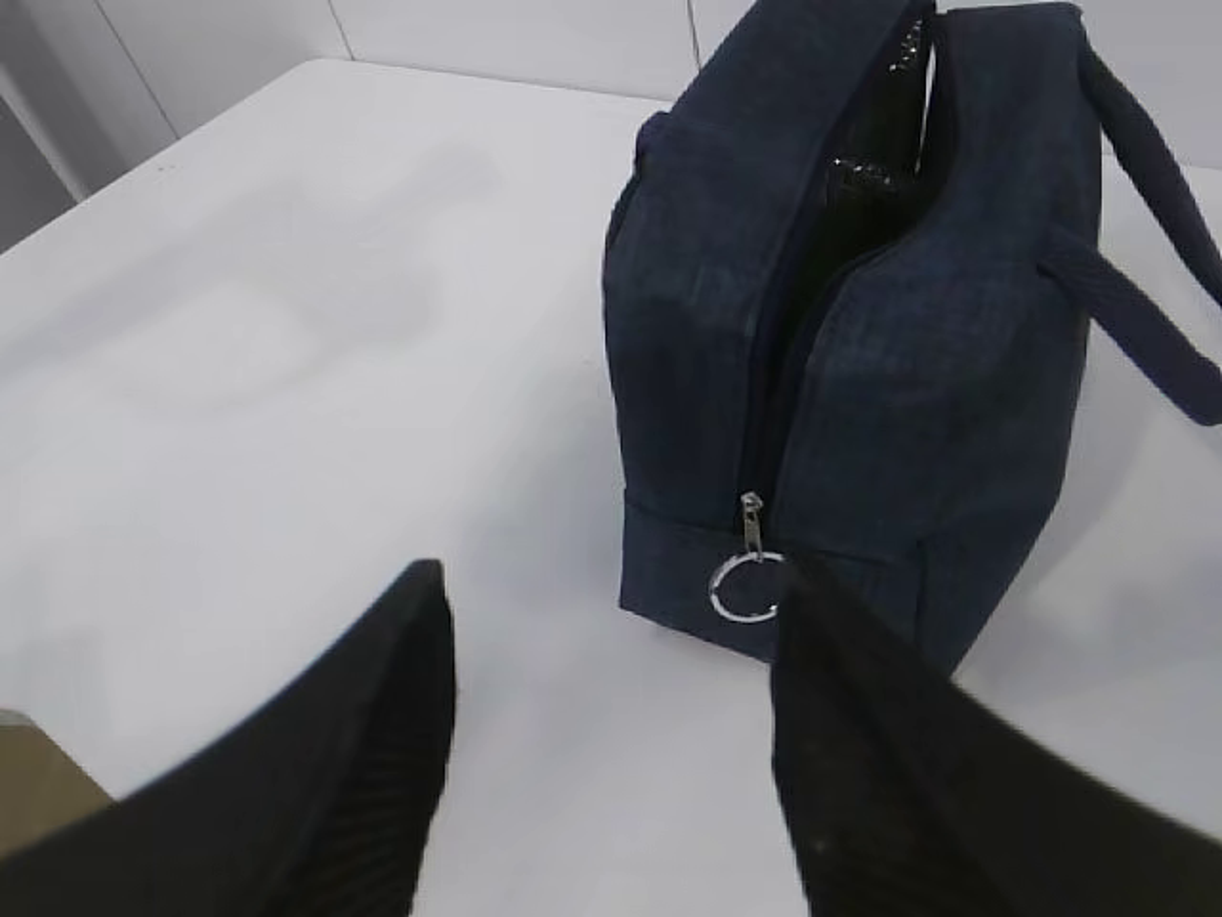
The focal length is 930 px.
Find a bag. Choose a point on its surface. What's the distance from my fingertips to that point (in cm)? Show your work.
Where the fingertips would meet: pixel (606, 620), depth ≈ 12.1 cm
Bag: pixel (850, 291), depth ≈ 24.6 cm
Ahead = object depth − fingertip depth = 24.6 − 12.1 = 12.5 cm
Right of the fingertips ≈ 6.3 cm
Down from the fingertips ≈ -6.0 cm
Total distance = √(ahead² + right² + down²) = √(12.5² + 6.3² + (-6.0)²) = 15.2 cm
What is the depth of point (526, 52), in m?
0.783
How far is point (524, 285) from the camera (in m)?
0.594
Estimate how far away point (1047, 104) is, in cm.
29.5
